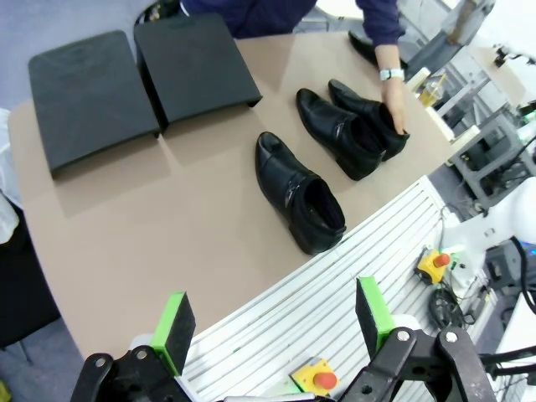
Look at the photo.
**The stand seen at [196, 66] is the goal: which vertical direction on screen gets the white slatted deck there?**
Up

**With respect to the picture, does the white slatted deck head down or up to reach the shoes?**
Up

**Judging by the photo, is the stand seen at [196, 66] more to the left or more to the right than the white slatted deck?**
Left

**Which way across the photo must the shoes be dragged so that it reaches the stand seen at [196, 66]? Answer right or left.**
Left

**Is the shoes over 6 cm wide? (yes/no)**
Yes

